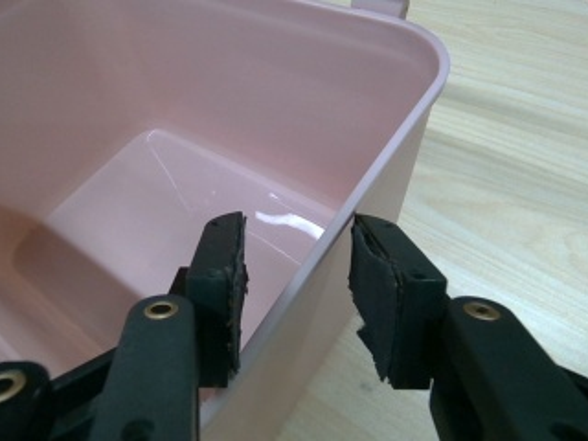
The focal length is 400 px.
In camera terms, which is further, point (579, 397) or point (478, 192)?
point (478, 192)

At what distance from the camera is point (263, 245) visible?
0.789ft

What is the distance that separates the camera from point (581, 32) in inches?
13.14

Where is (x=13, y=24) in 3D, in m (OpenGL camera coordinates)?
(-0.149, 0.104, -0.200)

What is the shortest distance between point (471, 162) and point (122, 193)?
0.234m

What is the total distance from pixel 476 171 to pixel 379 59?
13.6 centimetres

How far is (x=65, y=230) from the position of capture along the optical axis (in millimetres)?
254

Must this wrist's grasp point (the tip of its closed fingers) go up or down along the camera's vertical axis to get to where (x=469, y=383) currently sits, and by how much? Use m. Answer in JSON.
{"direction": "down", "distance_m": 0.017}

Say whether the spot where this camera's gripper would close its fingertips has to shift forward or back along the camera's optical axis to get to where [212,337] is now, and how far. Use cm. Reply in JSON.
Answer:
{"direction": "back", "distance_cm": 4.2}

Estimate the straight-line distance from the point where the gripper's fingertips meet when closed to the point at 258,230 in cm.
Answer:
13.6

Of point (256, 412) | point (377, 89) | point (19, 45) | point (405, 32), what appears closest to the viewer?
point (256, 412)

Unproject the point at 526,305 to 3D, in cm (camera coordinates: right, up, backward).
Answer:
(11.8, -4.4, -21.3)

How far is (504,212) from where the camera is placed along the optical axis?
245 mm

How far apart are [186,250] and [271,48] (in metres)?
0.126

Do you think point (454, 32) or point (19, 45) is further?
point (454, 32)

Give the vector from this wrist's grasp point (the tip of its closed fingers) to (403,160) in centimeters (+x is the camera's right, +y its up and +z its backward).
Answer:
(3.1, 2.3, -0.3)

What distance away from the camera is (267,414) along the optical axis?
0.381 ft

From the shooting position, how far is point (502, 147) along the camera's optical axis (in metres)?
0.272

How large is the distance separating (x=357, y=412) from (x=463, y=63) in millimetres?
271

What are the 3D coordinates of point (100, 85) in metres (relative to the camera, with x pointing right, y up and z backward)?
(-0.130, 0.090, -0.257)

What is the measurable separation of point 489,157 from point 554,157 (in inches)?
1.51

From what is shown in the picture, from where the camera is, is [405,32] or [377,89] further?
[377,89]

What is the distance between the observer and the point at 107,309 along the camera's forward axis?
8.77 inches

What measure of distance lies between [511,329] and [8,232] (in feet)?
0.916

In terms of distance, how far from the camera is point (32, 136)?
231 millimetres

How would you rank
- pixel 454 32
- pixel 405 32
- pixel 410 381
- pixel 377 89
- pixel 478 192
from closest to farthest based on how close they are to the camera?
pixel 410 381 < pixel 405 32 < pixel 377 89 < pixel 478 192 < pixel 454 32

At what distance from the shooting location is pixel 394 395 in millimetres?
192
